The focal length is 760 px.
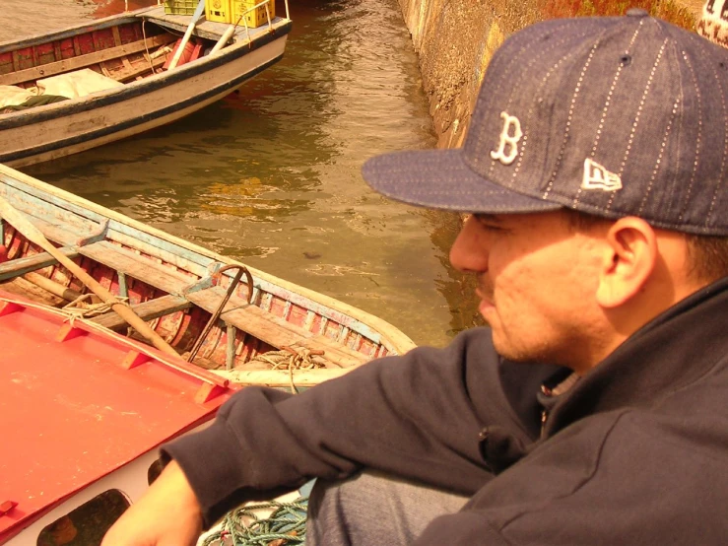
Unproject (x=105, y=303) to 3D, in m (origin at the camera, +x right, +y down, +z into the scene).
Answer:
(-1.46, 0.17, 4.31)

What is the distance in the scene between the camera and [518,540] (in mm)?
965

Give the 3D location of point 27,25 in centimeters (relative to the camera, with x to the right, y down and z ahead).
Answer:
(-663, -488, 1504)

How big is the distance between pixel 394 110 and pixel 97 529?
31.2 feet

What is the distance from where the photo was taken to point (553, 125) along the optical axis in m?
1.14

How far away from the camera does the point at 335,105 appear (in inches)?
451

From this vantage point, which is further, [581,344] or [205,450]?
[205,450]

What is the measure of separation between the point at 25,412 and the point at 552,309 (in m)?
2.54

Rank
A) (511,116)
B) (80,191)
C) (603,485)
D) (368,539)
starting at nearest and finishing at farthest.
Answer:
(603,485) < (511,116) < (368,539) < (80,191)

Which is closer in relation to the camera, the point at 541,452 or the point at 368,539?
the point at 541,452

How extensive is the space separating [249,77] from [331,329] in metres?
6.61

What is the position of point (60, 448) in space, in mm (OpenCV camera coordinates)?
(-1134, 657, 2854)

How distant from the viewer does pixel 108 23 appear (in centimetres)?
999

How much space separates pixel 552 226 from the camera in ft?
3.87

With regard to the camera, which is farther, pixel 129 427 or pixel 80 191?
pixel 80 191

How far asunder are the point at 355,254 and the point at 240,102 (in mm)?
4770

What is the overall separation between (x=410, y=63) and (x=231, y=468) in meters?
13.7

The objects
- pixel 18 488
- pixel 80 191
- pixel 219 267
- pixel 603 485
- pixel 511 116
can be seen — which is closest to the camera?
pixel 603 485

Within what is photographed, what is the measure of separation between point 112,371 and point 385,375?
213 cm

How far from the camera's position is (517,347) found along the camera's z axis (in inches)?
50.0

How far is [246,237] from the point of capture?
7.40 metres

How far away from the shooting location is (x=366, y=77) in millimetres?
13258

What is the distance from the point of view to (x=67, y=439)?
9.57ft
